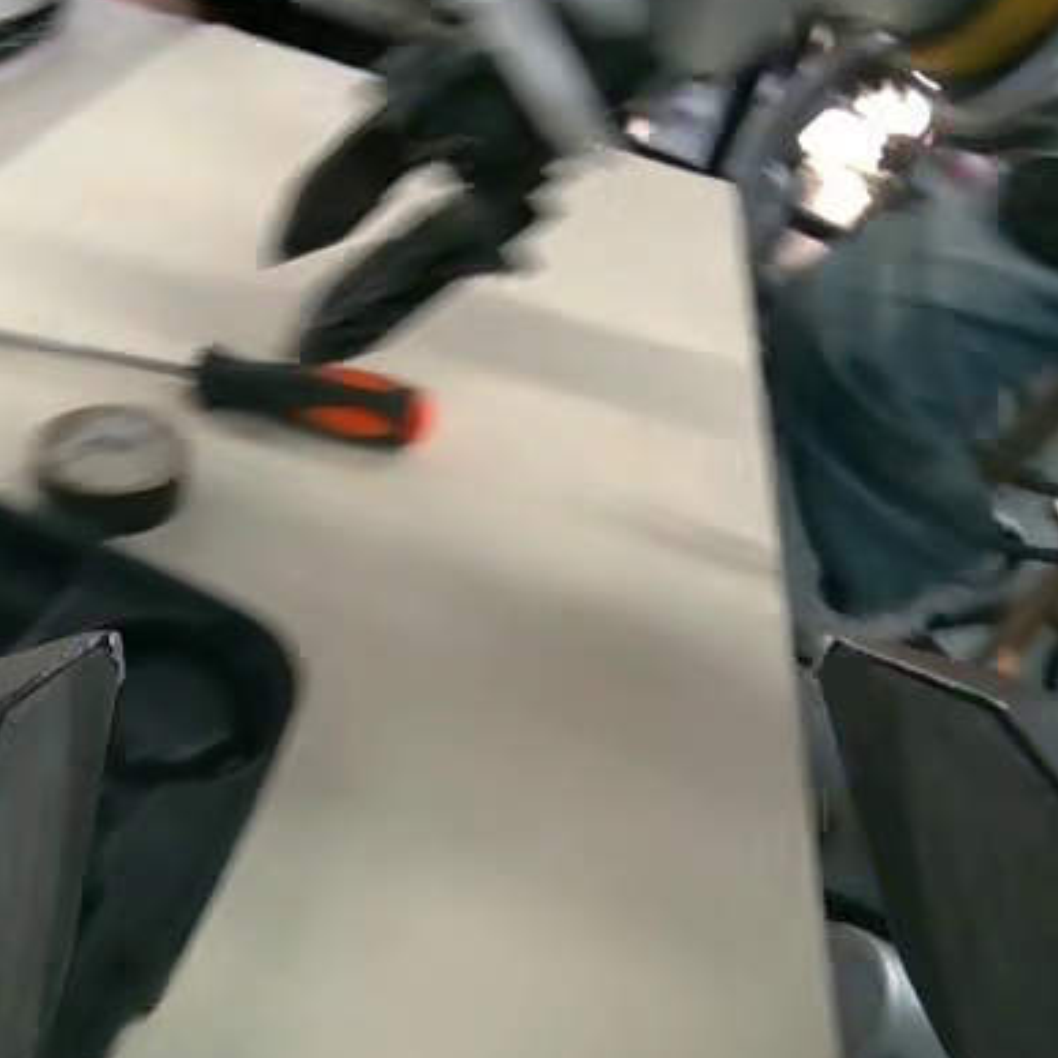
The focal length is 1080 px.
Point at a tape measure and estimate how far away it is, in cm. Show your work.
Position in the image: (110, 462)
Opposite edges: (34, 471), (184, 471)
Span in pixels = 184 - 34 = 150 px
Physical span: about 4.4 cm
Distance = focal length * physical span / span in pixels = 1080 * 4.4 / 150 = 31.7 cm
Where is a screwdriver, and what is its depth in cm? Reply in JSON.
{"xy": [353, 407], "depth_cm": 37.3}
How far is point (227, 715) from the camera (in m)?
0.260
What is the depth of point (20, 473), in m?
0.319
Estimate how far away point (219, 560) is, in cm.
32.0
